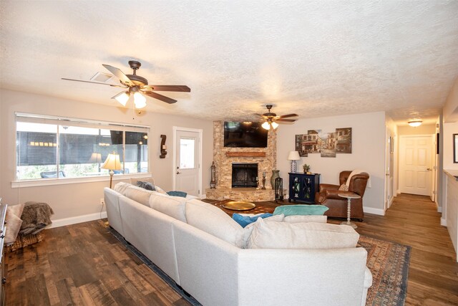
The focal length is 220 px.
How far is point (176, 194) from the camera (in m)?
4.00
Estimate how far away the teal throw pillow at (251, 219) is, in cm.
204.7
